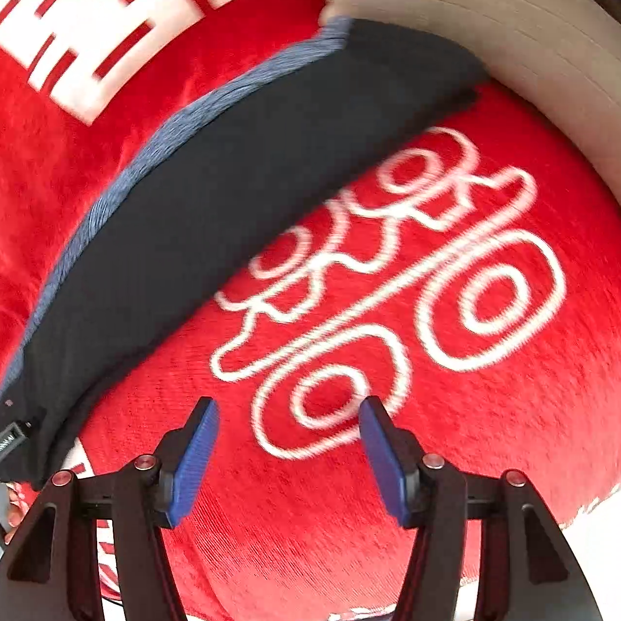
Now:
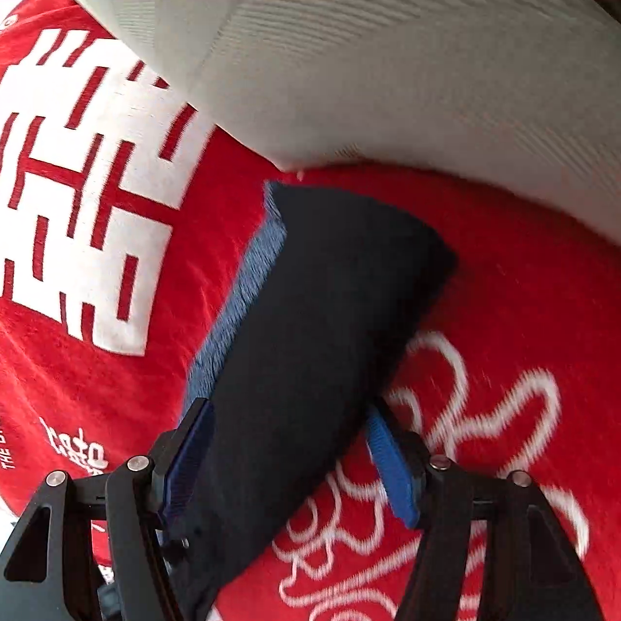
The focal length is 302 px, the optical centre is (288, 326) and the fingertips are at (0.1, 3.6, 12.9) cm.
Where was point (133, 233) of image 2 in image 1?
[166, 5]
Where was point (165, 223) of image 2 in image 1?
[201, 9]
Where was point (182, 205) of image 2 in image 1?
[225, 5]
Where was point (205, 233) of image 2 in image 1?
[230, 32]
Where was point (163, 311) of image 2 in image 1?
[138, 84]
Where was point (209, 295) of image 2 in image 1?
[194, 85]
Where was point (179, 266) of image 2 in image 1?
[182, 51]
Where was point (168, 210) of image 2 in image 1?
[210, 2]
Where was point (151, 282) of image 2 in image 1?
[147, 54]
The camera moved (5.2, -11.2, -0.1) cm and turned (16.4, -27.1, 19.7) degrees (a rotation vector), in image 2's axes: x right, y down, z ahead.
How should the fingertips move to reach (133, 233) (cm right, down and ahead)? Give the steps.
Same point in image 1: (166, 5)
Lens distortion: too large to triangulate
Depth ≈ 27.4 cm
Right of the camera ≈ -16.3 cm
Down from the camera ≈ -9.7 cm
Offset = (right, down, depth) - fingertips = (-16.3, -9.7, 27.4) - (0.1, 3.6, 12.9) = (-16.4, -13.3, 14.5) cm
Between the fingers? no
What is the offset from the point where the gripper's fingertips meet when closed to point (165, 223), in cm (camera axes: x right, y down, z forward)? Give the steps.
Same point in image 1: (201, 9)
Lens distortion: too large to triangulate
Depth ≈ 28.0 cm
Right of the camera ≈ -12.7 cm
Down from the camera ≈ -10.6 cm
Offset = (right, down, depth) - fingertips = (-12.7, -10.6, 28.0) - (0.1, 3.6, 12.9) = (-12.8, -14.2, 15.1) cm
Between the fingers? no
